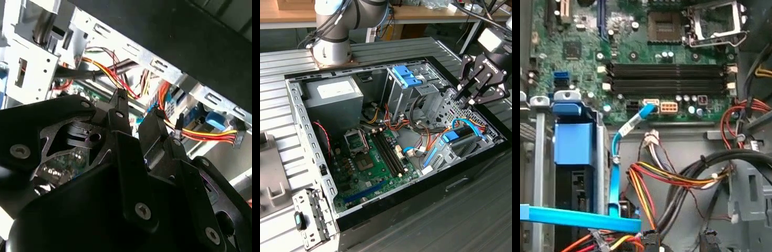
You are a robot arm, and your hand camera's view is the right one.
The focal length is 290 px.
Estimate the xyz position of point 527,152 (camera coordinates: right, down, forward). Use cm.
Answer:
(-13.7, 3.1, 34.1)

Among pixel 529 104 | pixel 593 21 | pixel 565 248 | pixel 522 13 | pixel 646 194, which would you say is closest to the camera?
pixel 565 248

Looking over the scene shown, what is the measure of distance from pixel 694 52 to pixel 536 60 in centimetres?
18.8

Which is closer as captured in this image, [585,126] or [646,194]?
[585,126]

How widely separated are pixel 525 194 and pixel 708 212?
0.209m

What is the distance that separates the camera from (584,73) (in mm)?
348

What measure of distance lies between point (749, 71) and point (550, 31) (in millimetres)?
244

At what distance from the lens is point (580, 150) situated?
0.190 meters

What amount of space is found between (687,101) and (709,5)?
12.4cm

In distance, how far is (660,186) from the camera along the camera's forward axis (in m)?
0.338

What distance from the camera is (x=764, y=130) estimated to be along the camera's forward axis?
0.283 metres

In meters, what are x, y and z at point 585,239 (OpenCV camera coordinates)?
(-0.036, 0.068, 0.173)

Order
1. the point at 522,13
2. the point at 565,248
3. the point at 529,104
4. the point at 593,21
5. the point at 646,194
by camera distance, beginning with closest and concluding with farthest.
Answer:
the point at 565,248, the point at 529,104, the point at 646,194, the point at 522,13, the point at 593,21

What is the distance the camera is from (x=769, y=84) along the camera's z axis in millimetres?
364

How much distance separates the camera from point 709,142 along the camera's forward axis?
0.350 m

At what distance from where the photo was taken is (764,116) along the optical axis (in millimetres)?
270

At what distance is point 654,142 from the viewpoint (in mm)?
329

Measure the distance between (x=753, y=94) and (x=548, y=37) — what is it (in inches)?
10.15

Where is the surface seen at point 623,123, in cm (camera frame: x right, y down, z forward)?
(-2.6, -0.3, 34.2)

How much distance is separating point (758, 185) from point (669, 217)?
0.315 ft

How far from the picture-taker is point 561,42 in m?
0.356

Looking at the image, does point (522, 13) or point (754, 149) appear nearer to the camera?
point (754, 149)

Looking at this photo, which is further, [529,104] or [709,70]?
[709,70]
